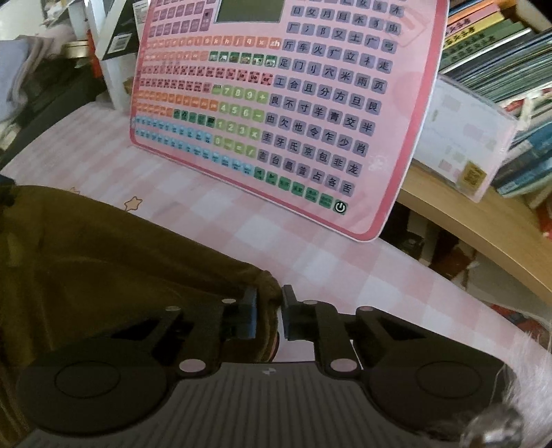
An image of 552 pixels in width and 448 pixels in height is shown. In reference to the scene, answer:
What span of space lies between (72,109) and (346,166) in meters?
0.621

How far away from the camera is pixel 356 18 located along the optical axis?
12.8 cm

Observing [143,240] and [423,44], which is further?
[143,240]

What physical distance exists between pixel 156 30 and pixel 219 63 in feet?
0.395

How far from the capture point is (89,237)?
18.4 cm

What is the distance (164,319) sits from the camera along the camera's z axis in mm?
79

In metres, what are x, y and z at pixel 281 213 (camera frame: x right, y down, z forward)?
(0.012, -0.014, 0.215)

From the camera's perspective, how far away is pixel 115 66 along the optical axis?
31.0 centimetres

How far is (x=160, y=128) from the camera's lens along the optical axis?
0.255m

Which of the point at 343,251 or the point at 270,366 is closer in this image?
the point at 270,366

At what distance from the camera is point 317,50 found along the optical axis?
15.2 cm

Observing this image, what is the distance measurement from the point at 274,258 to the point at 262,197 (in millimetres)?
61

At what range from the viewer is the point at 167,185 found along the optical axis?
9.57 inches

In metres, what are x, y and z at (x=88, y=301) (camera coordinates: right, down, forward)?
(-0.119, 0.048, 0.137)

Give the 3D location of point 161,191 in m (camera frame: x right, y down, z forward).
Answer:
(-0.103, -0.037, 0.237)

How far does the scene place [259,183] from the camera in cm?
21.8

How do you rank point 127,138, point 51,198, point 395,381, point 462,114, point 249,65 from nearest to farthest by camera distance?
point 395,381 → point 462,114 → point 249,65 → point 51,198 → point 127,138

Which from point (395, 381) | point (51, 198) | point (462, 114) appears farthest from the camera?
point (51, 198)

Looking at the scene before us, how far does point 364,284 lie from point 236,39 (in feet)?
0.738

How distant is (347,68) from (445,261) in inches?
10.17

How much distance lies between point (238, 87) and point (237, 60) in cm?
2.6

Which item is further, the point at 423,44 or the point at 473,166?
the point at 473,166

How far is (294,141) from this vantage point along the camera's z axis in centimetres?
18.9
